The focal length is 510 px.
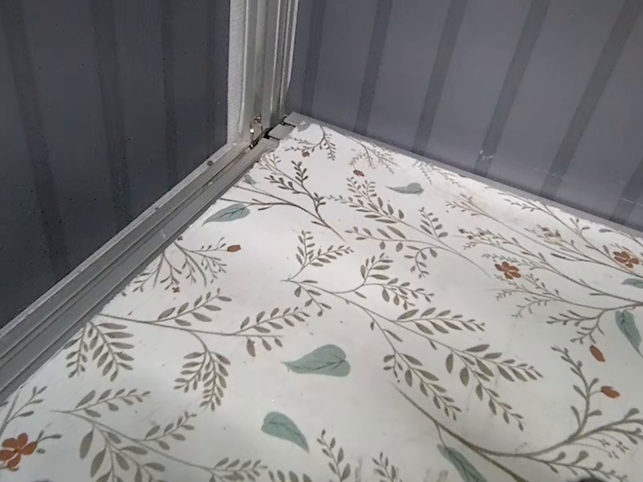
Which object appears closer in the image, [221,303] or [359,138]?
[221,303]

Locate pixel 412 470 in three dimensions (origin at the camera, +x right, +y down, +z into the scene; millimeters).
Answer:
(38, 89, 223)

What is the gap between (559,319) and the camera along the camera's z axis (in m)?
0.303

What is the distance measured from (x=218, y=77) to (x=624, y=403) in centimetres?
34.3

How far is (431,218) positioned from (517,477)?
17.0 cm

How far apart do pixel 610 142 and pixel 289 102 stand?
265mm

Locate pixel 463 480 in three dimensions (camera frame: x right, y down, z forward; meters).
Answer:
(0.059, 0.094, 0.224)

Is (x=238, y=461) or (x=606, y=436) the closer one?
(x=238, y=461)

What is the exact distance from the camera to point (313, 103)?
46.5 cm

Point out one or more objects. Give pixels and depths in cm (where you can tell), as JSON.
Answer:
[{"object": "tablecloth", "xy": [449, 327], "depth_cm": 28.5}, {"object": "aluminium rail", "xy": [50, 327]}]

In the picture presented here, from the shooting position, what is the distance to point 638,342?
299mm

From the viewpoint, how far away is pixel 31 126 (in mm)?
265

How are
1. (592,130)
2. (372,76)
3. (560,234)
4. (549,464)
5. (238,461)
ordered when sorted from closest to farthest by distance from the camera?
(238,461) < (549,464) < (560,234) < (592,130) < (372,76)

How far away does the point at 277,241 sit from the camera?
31.7cm

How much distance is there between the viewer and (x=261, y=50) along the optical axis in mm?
424

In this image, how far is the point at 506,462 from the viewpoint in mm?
233

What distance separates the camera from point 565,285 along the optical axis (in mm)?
326

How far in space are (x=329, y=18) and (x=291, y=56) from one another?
4.8 centimetres
